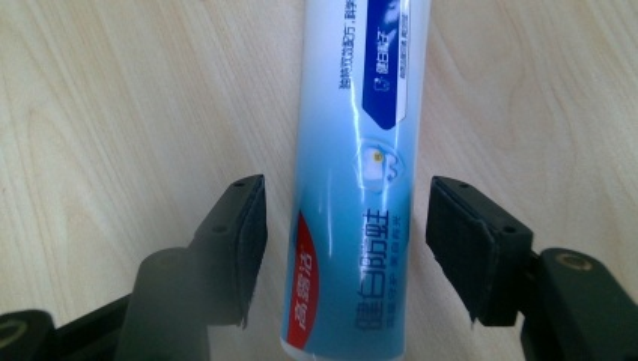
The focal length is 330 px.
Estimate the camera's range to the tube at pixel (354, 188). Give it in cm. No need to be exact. Somewhere near 8 centimetres.
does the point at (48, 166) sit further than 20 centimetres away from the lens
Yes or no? no
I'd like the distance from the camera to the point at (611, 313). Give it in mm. Depth: 51 millimetres.
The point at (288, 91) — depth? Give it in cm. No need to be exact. Its depth is about 13 centimetres.
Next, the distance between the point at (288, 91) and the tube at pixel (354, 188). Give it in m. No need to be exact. Roughly 0.07 metres.
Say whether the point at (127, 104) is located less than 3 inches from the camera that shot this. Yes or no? no
